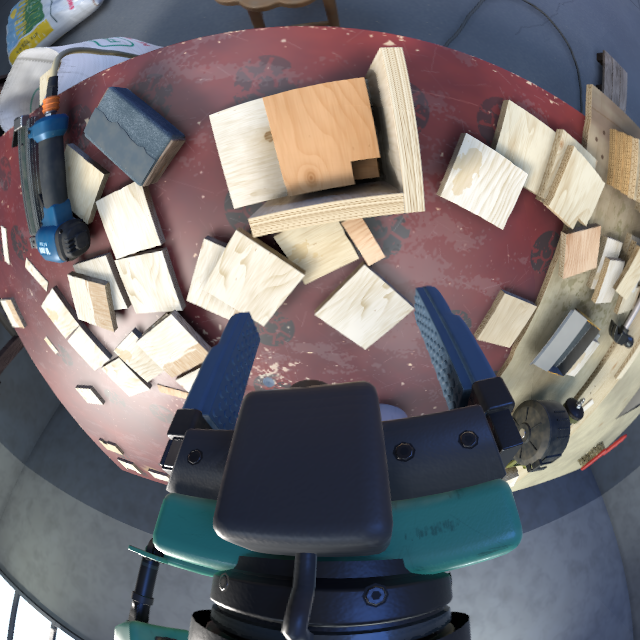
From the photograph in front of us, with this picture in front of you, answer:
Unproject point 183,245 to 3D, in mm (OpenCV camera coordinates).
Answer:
(-166, -91, 298)

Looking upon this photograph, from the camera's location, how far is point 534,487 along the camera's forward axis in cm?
153.0

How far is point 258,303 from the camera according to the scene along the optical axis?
31.5cm

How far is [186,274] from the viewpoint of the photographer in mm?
321

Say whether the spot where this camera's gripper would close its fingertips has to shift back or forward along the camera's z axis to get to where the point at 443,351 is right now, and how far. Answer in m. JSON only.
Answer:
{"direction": "back", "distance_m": 0.043}

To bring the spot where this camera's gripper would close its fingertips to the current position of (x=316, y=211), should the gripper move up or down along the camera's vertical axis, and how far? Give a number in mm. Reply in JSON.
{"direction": "up", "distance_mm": 77}

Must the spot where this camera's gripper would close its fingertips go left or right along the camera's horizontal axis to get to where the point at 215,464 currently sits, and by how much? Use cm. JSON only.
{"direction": "left", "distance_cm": 3.1}

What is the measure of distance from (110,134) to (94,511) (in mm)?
2401

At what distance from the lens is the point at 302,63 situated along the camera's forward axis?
0.182 metres

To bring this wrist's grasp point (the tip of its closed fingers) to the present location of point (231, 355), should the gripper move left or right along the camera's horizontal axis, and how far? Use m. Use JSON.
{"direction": "left", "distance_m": 0.041}

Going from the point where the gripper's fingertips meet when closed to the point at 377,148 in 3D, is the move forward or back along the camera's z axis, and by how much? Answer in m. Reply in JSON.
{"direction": "forward", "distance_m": 0.053}

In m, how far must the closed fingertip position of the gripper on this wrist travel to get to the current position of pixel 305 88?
0.174

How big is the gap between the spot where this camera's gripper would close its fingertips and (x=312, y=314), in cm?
22.3

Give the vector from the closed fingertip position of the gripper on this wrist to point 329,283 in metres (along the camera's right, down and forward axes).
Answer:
(0.005, -0.041, 0.196)

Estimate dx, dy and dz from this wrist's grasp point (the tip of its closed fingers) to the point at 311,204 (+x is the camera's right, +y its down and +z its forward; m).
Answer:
(-0.012, -0.082, 0.062)

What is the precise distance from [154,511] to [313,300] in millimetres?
2058

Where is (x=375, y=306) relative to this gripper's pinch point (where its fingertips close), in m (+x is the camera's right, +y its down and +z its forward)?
(0.061, -0.014, 0.198)

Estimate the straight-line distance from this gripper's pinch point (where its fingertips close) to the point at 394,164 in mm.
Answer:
141

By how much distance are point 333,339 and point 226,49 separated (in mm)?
378

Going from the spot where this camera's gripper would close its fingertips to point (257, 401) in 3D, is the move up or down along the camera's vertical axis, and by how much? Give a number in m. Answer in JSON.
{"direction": "down", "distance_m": 0.017}
